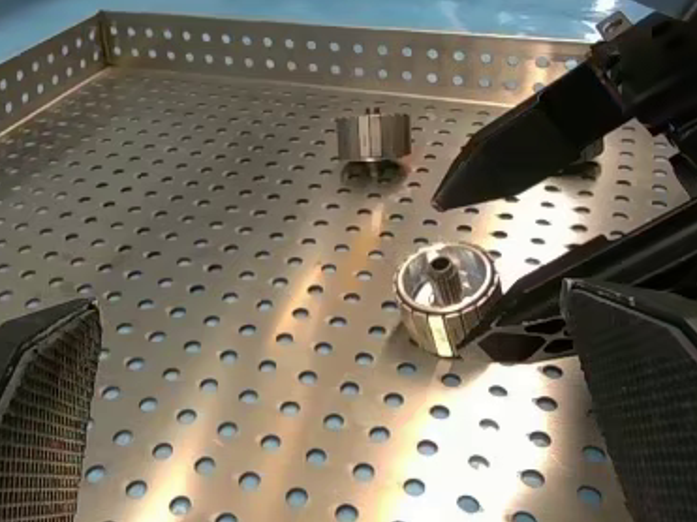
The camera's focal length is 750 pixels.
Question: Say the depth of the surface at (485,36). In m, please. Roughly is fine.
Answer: The surface at (485,36) sits about 0.41 m away.

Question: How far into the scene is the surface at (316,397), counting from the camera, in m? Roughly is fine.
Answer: About 0.24 m from the camera.

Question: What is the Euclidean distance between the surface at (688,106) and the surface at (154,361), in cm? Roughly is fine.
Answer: roughly 18 cm

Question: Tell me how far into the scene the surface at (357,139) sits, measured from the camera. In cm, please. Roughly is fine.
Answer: Estimated at 36 cm.

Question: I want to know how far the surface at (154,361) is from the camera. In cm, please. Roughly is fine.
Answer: Its depth is about 26 cm.

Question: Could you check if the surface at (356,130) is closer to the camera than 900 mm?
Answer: Yes.

